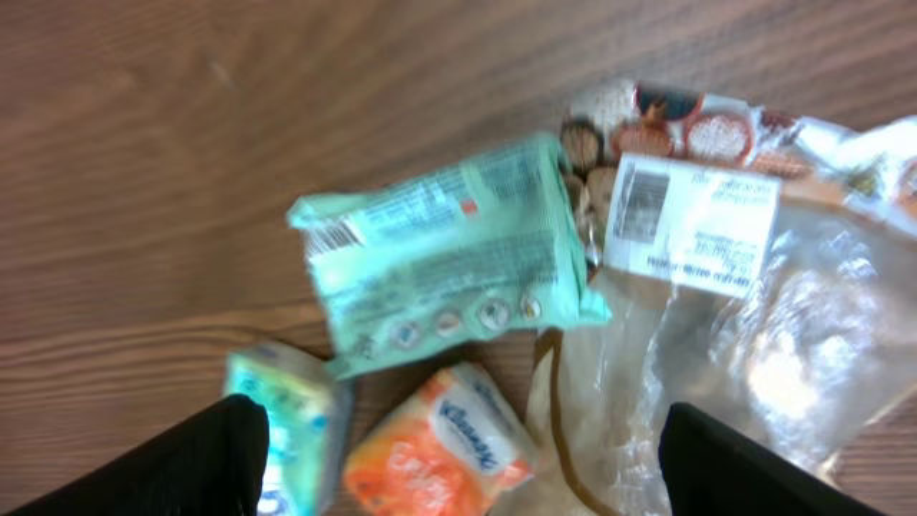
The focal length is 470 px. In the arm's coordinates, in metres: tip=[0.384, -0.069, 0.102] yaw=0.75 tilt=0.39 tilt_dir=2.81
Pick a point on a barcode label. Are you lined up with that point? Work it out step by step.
Barcode label: at (638, 214)
Spot straight below the gripper: (499, 326)
Offset right in the picture ~ 0.047 m
Offset up in the picture ~ 0.042 m
Picture right, in the arm's axes = (cos(yaw), sin(yaw)) = (cos(0.75), sin(0.75)) = (0.732, 0.682)
Picture up, in the arm's axes = (-sin(yaw), cos(yaw)) = (-0.682, 0.732)
Move = offset right * picture right + offset up * picture up = 0.047 * (0.732, 0.682) + 0.042 * (-0.682, 0.732) = (0.006, 0.063) m
New position = tip + move = (0.384, -0.069) + (0.006, 0.063) = (0.390, -0.006) m
Length of the move = sqrt(0.006**2 + 0.063**2) = 0.063 m
Lined up (within 0.02 m)? 0.063 >= 0.02, so no
